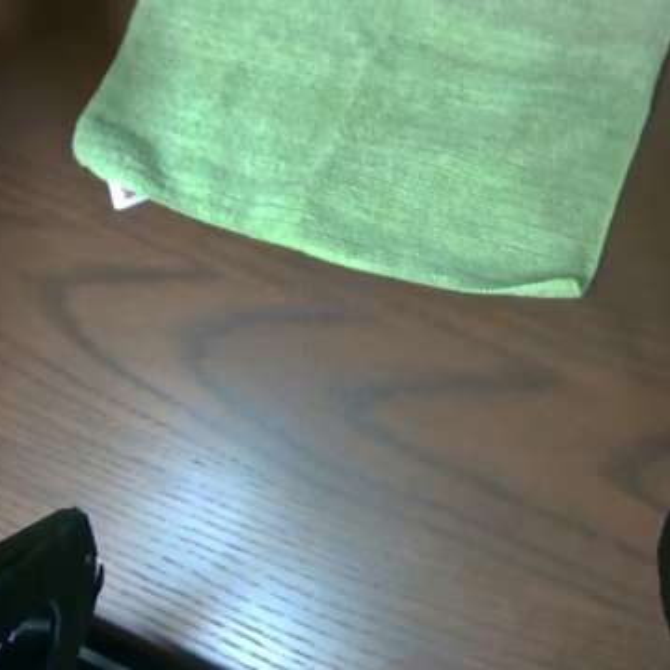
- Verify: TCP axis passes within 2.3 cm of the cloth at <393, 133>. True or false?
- False.
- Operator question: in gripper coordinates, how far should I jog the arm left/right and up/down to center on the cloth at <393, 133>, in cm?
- To line the gripper up with the cloth at <393, 133> in its own frame, it should move 1.2 cm right and 3.4 cm up.
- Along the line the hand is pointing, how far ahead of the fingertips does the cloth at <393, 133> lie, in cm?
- The forward offset of the cloth at <393, 133> from the gripper's fingertips along the approach axis is 27.1 cm.
